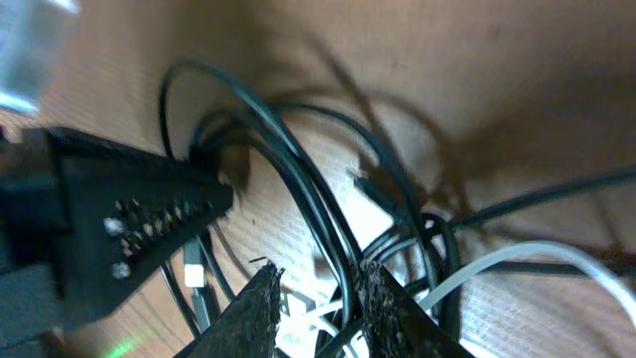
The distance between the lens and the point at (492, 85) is 4.7 in.
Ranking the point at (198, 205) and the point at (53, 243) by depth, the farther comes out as the point at (198, 205).
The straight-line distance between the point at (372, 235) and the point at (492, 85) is 3.1 in.
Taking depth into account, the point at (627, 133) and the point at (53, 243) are 7.6 in apart.
